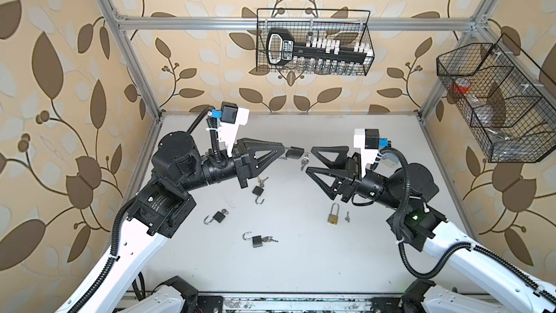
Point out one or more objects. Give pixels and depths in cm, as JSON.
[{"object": "black tool rack in basket", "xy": [314, 53], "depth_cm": 86.5}, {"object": "black padlock", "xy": [218, 217], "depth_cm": 93.2}, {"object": "red cap in basket", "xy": [462, 85], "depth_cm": 89.2}]
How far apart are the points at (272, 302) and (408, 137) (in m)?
0.822
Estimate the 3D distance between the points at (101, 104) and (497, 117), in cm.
121.7
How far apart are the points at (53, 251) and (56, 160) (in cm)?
22.9
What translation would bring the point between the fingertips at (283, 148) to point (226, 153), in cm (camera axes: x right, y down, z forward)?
-10.2, 0.8, -5.1
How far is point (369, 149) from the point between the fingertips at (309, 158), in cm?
12.3
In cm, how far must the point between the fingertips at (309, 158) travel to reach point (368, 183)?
12.5
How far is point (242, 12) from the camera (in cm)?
92.7
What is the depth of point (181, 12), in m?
0.927
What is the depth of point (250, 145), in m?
0.512
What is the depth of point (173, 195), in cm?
47.6
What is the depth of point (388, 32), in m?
0.980
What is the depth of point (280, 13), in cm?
92.8
